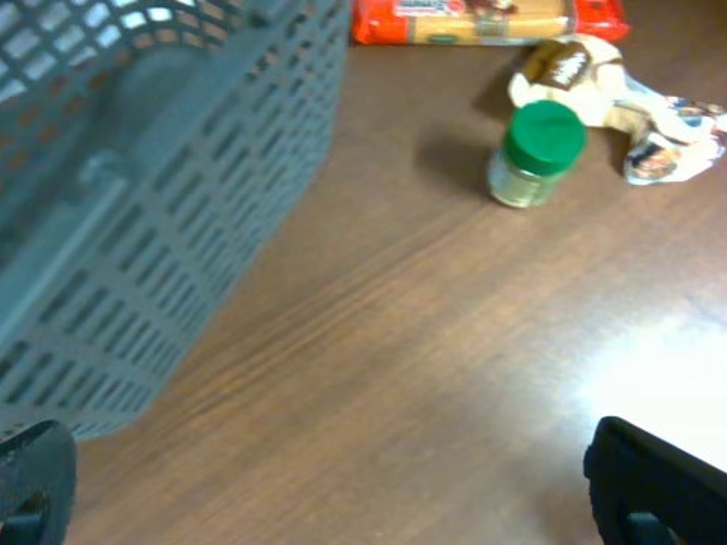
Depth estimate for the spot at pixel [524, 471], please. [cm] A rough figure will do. 40
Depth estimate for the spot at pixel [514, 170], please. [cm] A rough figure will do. 44
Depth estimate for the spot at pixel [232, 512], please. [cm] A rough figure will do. 38
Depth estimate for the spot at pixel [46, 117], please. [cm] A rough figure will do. 45
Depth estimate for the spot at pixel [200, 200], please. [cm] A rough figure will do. 26
